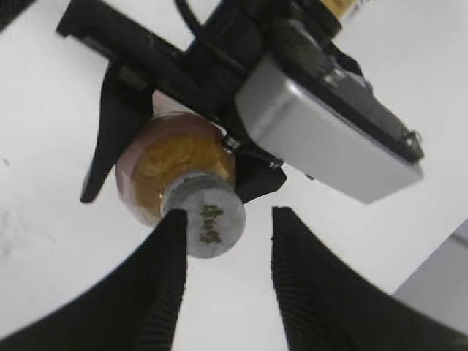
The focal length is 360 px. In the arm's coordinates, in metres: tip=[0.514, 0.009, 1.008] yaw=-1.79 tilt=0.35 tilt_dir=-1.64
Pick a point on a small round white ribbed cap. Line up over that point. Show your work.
Small round white ribbed cap: at (215, 210)
Spot straight below the gripper: (214, 210)
Offset right in the image ≈ 0.000 m
Offset up in the image ≈ 0.000 m
Image right, in the arm's axes = (cos(yaw), sin(yaw)) = (cos(-1.79), sin(-1.79)) = (-0.217, -0.976)
Image up, in the arm's axes = (-sin(yaw), cos(yaw)) = (0.976, -0.217)
Move = offset right * image right + offset up * image up = 0.000 * (-0.217, -0.976) + 0.000 * (0.976, -0.217) = (0.000, 0.000) m
Target = tip + move = (0.514, 0.009) + (0.000, 0.000) = (0.514, 0.009) m
Length of the move = sqrt(0.000^2 + 0.000^2) = 0.000 m
Lined up already (within 0.02 m)? 0.000 < 0.02, so yes
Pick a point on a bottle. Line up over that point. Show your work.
Bottle: at (176, 166)
Spot straight below the gripper: (214, 210)
Offset right in the image ≈ -0.006 m
Offset up in the image ≈ 0.005 m
Image right, in the arm's axes = (cos(yaw), sin(yaw)) = (cos(-1.79), sin(-1.79)) = (-0.217, -0.976)
Image up, in the arm's axes = (-sin(yaw), cos(yaw)) = (0.976, -0.217)
Move = offset right * image right + offset up * image up = -0.006 * (-0.217, -0.976) + 0.005 * (0.976, -0.217) = (0.006, 0.005) m
Target = tip + move = (0.514, 0.009) + (0.006, 0.005) = (0.520, 0.014) m
Length of the move = sqrt(0.006^2 + 0.005^2) = 0.008 m
Lined up already (within 0.02 m)? 0.008 < 0.02, so yes
